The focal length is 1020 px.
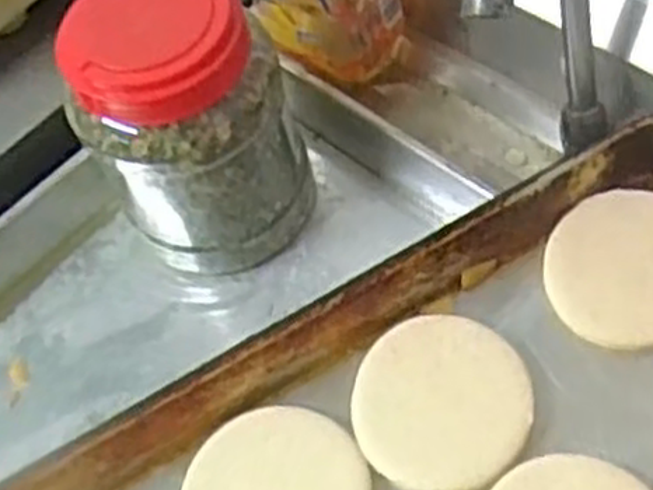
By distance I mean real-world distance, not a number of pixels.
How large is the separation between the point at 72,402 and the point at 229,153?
7.62 inches

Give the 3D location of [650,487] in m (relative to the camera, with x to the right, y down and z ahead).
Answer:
(0.171, 0.129, 0.530)

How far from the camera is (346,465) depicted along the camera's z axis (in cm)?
55.8

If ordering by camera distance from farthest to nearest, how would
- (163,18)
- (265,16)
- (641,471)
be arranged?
1. (265,16)
2. (163,18)
3. (641,471)

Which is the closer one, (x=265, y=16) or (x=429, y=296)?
(x=429, y=296)

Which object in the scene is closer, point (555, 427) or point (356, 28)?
point (555, 427)

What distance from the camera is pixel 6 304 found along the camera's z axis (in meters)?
0.724

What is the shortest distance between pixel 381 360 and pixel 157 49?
22.1 cm

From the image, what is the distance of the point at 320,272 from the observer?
0.693 meters

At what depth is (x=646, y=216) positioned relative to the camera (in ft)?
1.998

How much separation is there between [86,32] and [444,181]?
254 millimetres

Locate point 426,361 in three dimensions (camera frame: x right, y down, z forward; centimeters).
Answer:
(5.8, 6.7, 58.2)

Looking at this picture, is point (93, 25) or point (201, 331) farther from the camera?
point (201, 331)

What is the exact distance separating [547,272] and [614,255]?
1.63 inches

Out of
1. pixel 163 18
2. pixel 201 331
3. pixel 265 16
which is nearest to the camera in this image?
pixel 163 18

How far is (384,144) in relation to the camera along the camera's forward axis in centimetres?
72.9

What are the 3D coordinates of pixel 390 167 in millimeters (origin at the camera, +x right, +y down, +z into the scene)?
(46, -56, 735)

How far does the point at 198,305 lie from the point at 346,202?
0.129 meters

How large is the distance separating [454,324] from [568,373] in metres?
0.071

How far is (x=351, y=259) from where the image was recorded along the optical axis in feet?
2.285

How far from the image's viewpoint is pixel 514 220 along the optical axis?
2.005ft

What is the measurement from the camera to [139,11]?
1.955 ft

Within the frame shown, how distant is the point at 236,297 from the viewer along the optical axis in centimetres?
70.8
